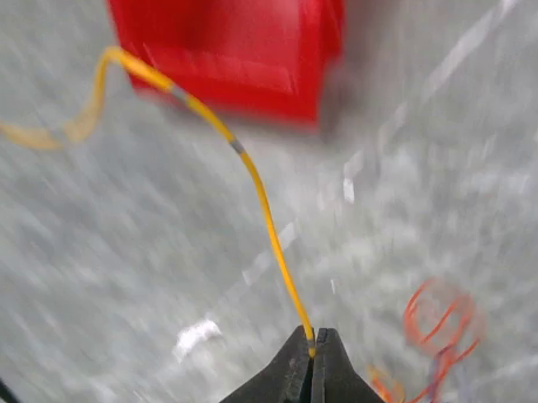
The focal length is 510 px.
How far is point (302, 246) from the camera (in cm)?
32.3
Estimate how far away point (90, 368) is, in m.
0.337
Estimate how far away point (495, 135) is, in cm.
31.0
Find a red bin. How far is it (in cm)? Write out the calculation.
Location: (247, 47)
Opposite edges: (141, 59), (333, 59)
Size in the image = 333 − 141 = 192 px
True size ≈ 11.4 cm
Depth = focal length × true size / size in the image = 510 × 11.4 / 192 = 30.3 cm
